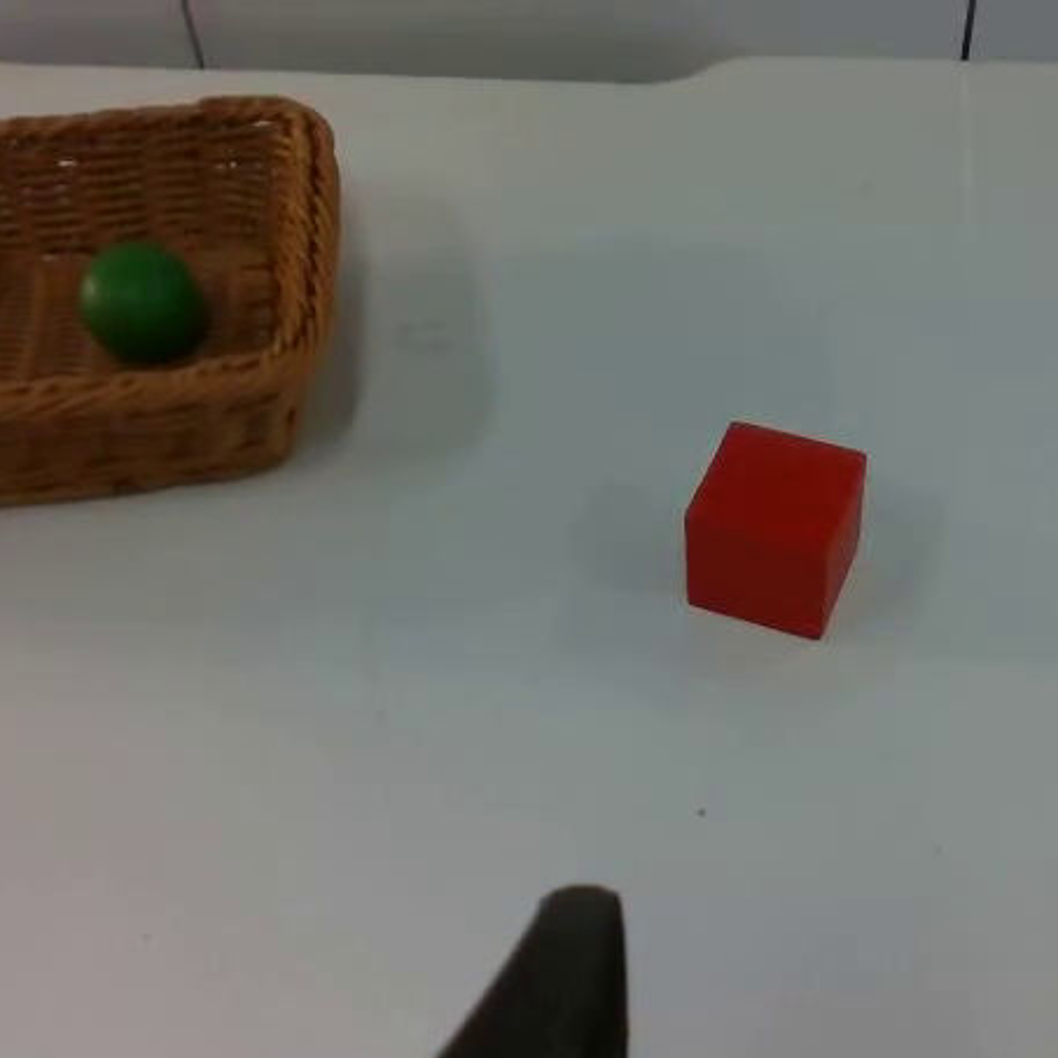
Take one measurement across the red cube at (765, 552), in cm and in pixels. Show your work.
Real size ≈ 6.7 cm
Endpoints: (747, 623), (796, 435)
Apparent size = √((796 - 747)² + (623 - 435)²) = 194 px
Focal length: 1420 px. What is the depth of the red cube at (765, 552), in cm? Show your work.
Distance from the camera = focal length · real size / apparent size = 1420 · 6.7 / 194 = 49.0 cm
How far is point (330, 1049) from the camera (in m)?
0.399
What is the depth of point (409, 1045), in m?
0.400
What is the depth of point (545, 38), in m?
0.753
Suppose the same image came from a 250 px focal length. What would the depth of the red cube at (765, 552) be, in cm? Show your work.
Distance from the camera = focal length · real size / apparent size = 250 · 6.7 / 194 = 8.6 cm
